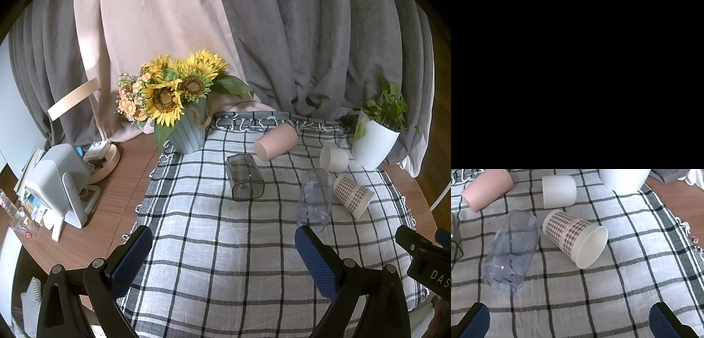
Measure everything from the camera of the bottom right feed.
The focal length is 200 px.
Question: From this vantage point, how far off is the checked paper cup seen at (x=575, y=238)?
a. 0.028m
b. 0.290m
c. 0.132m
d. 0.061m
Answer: b.

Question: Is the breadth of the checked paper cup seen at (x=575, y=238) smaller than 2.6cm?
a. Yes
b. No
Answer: b.

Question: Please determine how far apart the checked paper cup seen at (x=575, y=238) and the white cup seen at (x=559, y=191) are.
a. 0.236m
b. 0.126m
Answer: b.

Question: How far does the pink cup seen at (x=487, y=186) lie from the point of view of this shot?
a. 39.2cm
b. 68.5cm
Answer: a.

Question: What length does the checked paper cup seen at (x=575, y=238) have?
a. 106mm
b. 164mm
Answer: a.

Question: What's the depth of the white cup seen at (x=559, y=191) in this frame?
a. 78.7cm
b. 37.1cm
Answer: b.

